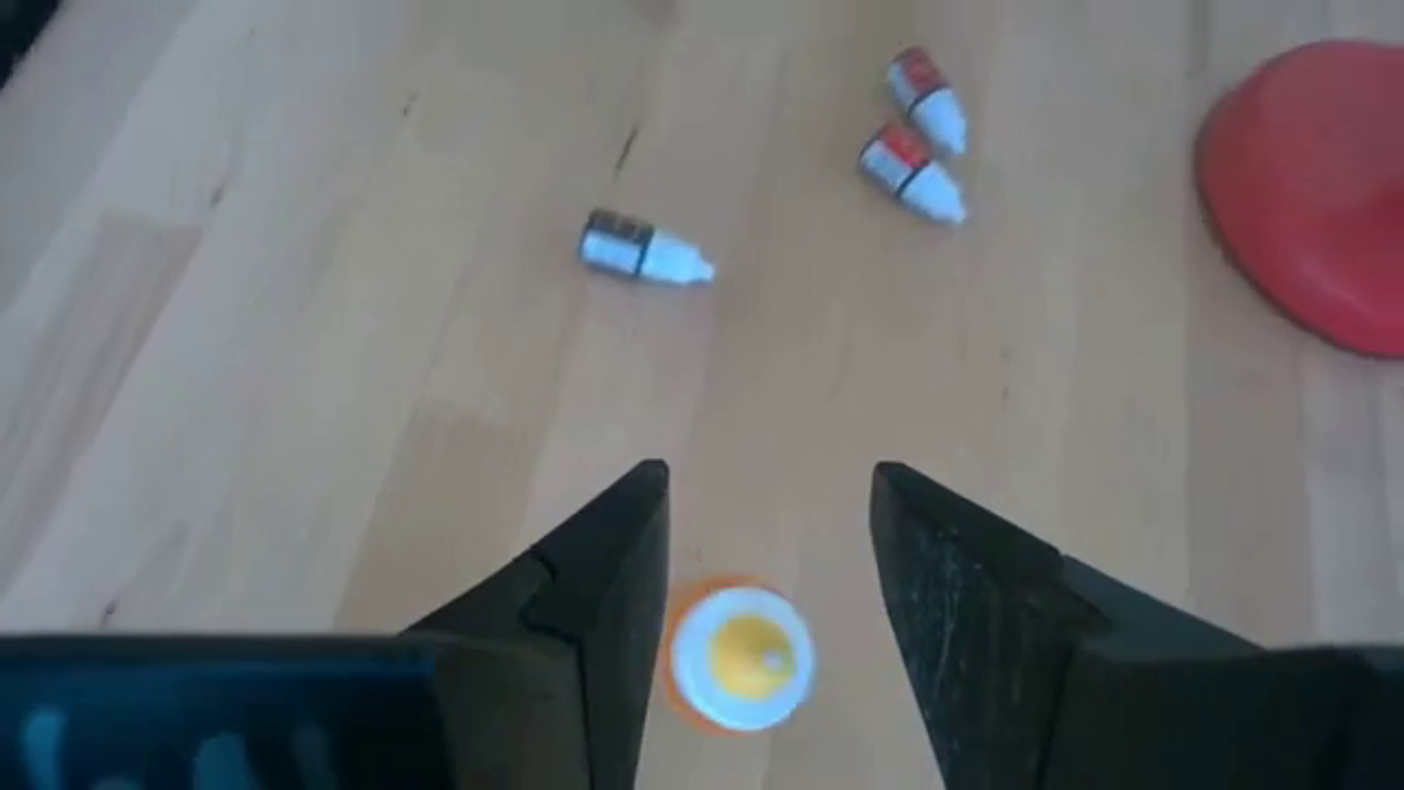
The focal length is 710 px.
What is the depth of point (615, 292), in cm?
26.1
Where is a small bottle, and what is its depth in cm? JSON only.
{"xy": [637, 251], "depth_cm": 25.0}
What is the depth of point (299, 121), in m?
0.268
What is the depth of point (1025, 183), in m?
0.298
